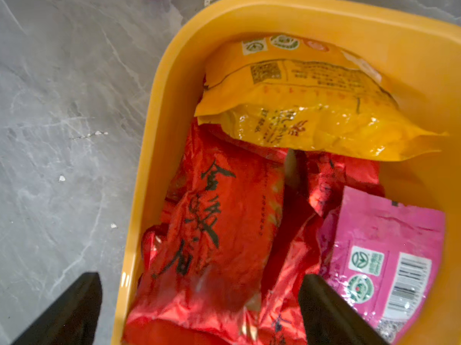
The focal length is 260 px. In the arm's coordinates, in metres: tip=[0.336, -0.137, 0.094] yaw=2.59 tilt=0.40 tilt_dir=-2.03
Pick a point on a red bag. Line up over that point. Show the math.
Red bag: at (207, 239)
Going straight down, the gripper lands at: (195, 281)
Offset right in the picture ≈ 0.005 m
Offset up in the picture ≈ 0.013 m
Picture right, in the arm's axes = (cos(yaw), sin(yaw)) = (cos(2.59), sin(2.59)) = (-0.852, 0.524)
Picture up, in the arm's axes = (-sin(yaw), cos(yaw)) = (-0.524, -0.852)
Move = offset right × picture right + offset up × picture up = 0.005 × (-0.852, 0.524) + 0.013 × (-0.524, -0.852) = (-0.011, -0.008) m
New position = tip + move = (0.336, -0.137) + (-0.011, -0.008) = (0.325, -0.145) m
Distance to move = √((-0.011)² + (-0.008)²) = 0.014 m
Lined up already (within 0.02 m)? 0.014 < 0.02, so yes
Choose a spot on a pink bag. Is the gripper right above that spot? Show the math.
Pink bag: at (382, 258)
Going straight down, the gripper lands at: (195, 281)
Offset right in the picture ≈ 0.095 m
Offset up in the picture ≈ -0.007 m (measured parallel to the ground, though from here the point appears above the landing spot)
Picture right, in the arm's axes = (cos(yaw), sin(yaw)) = (cos(2.59), sin(2.59)) = (-0.852, 0.524)
Picture up, in the arm's axes = (-sin(yaw), cos(yaw)) = (-0.524, -0.852)
Move = offset right × picture right + offset up × picture up = 0.095 × (-0.852, 0.524) + (-0.007) × (-0.524, -0.852) = (-0.077, 0.056) m
New position = tip + move = (0.336, -0.137) + (-0.077, 0.056) = (0.259, -0.081) m
Distance to move = √((-0.077)² + 0.056²) = 0.095 m
Lined up (within 0.02 m)? 0.095 ≥ 0.02, so no
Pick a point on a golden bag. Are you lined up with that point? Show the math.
Golden bag: at (302, 100)
Going straight down, the gripper lands at: (195, 281)
Offset right in the picture ≈ 0.045 m
Offset up in the picture ≈ 0.066 m
Picture right, in the arm's axes = (cos(yaw), sin(yaw)) = (cos(2.59), sin(2.59)) = (-0.852, 0.524)
Picture up, in the arm's axes = (-sin(yaw), cos(yaw)) = (-0.524, -0.852)
Move = offset right × picture right + offset up × picture up = 0.045 × (-0.852, 0.524) + 0.066 × (-0.524, -0.852) = (-0.073, -0.033) m
New position = tip + move = (0.336, -0.137) + (-0.073, -0.033) = (0.263, -0.170) m
Distance to move = √((-0.073)² + (-0.033)²) = 0.080 m
Lined up (within 0.02 m)? 0.080 ≥ 0.02, so no
